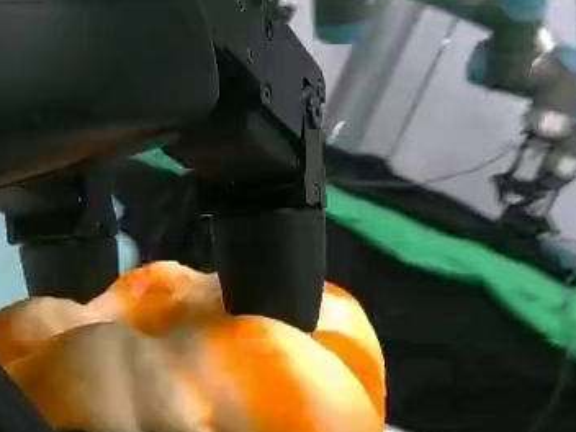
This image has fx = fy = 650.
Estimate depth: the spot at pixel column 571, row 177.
approximately 118 centimetres
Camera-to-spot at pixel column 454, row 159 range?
approximately 197 centimetres
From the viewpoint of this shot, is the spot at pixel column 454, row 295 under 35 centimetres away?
no
